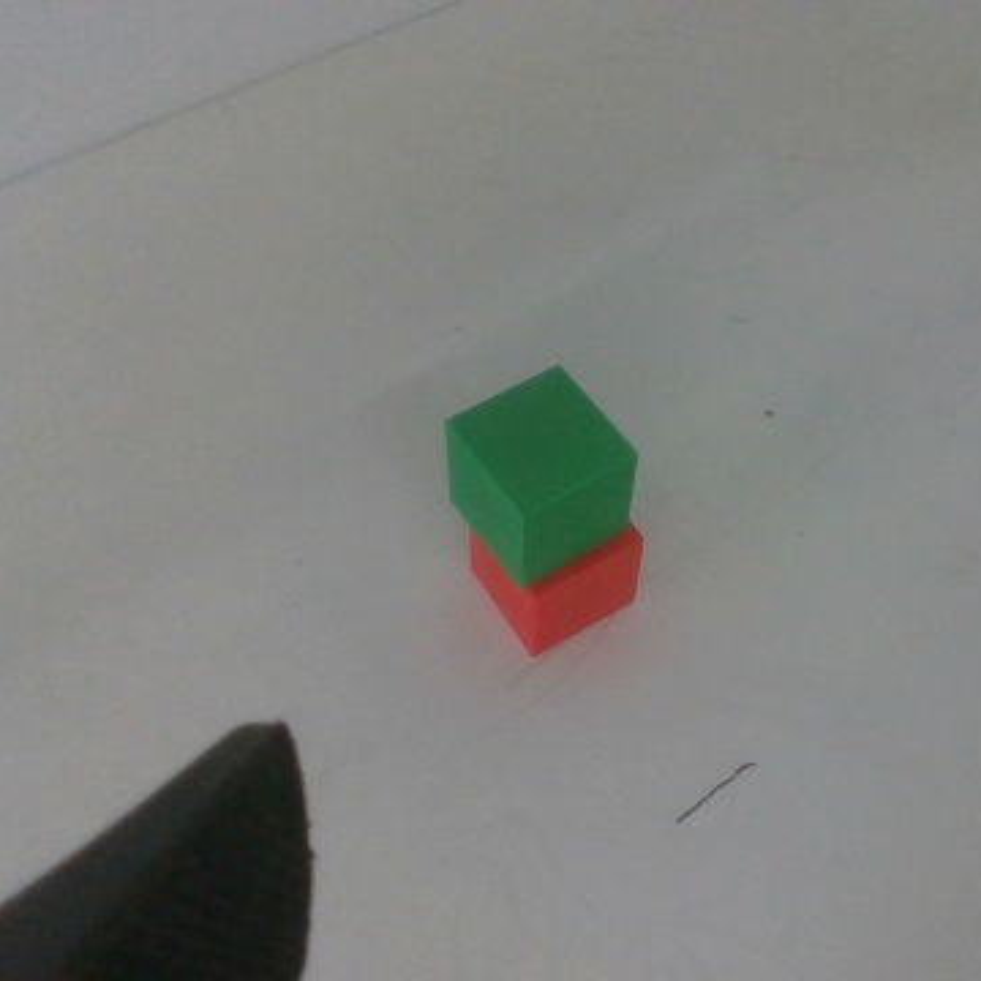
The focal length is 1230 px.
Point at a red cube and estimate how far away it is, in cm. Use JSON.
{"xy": [551, 609], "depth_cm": 48.9}
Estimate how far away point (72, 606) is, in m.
0.51
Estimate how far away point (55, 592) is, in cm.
51.3
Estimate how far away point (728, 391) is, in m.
0.62
